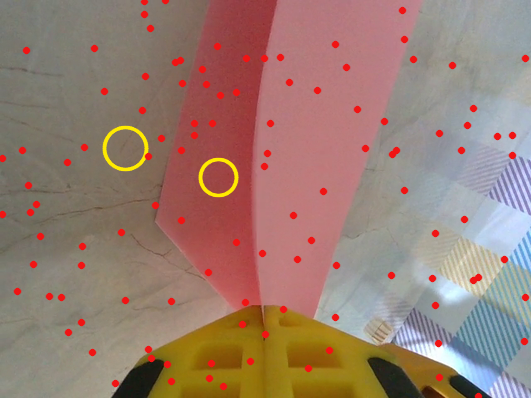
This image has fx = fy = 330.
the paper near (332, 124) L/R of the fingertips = right
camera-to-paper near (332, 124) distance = 13 centimeters
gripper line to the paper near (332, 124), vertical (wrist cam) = 4 centimeters up
